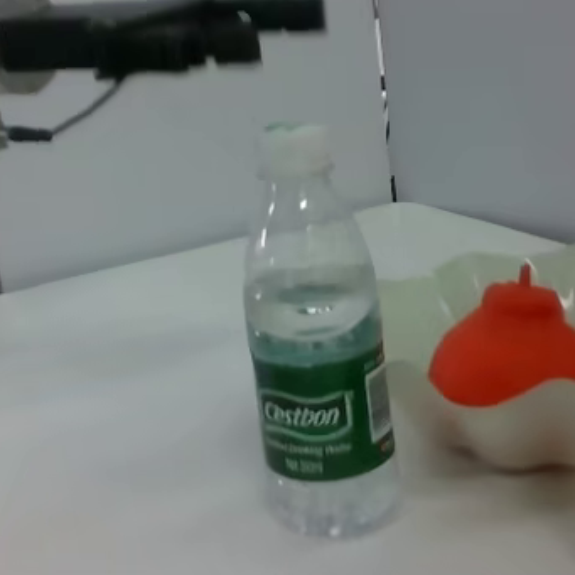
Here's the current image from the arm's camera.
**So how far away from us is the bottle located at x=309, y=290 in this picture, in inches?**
17 inches

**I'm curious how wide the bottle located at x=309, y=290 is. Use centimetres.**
6 centimetres

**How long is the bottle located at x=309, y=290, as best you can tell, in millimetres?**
179 millimetres

